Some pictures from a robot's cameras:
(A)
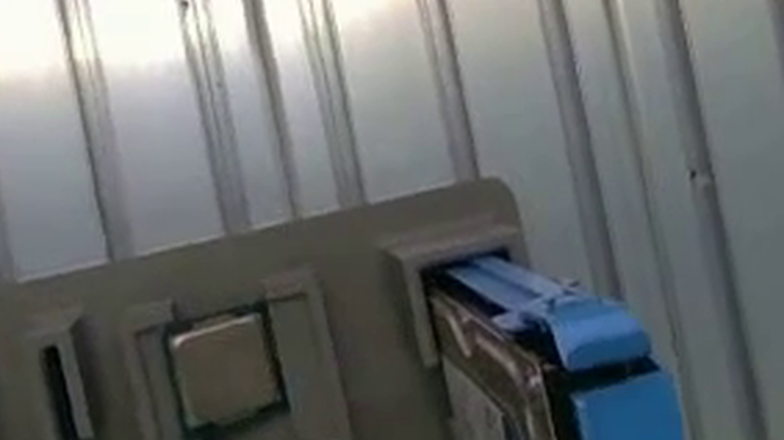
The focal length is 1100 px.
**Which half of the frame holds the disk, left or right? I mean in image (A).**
right

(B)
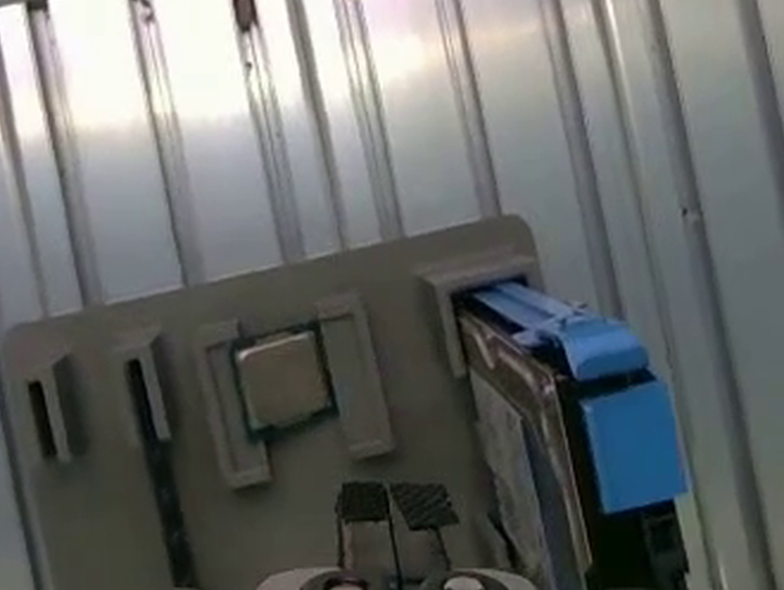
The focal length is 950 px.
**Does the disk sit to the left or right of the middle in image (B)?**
right

